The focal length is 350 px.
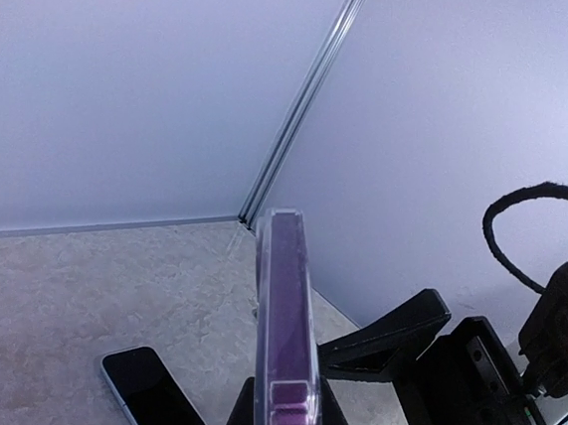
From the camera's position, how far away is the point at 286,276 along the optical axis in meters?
0.077

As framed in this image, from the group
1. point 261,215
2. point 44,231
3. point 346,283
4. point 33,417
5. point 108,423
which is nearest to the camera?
point 33,417

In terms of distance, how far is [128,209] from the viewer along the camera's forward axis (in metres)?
0.626

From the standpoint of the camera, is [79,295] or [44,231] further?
[44,231]

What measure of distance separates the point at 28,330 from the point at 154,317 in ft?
0.590

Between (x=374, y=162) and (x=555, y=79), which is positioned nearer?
(x=555, y=79)

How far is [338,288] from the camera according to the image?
78.3cm

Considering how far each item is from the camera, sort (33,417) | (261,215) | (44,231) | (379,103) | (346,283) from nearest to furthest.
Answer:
(33,417) → (44,231) → (379,103) → (346,283) → (261,215)

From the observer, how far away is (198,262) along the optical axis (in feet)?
2.038

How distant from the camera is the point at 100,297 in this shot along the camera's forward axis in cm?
43.3

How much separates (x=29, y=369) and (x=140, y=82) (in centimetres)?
43.6

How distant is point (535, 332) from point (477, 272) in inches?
22.54

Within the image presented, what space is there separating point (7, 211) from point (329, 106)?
0.688 m

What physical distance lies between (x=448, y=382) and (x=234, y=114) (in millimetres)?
637

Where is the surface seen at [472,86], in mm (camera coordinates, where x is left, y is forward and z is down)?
(-370, 594, -248)

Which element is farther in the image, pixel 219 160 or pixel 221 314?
pixel 219 160

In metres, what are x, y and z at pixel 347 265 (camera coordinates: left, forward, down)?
(-0.142, 0.770, 0.118)

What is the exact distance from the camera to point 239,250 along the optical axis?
2.401 ft

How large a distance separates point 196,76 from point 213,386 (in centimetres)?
49.2

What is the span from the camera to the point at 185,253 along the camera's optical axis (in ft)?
2.054

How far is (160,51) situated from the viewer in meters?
0.492

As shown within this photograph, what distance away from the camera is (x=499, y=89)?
561 millimetres

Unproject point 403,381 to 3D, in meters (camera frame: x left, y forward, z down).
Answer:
(-0.069, 0.178, 0.097)
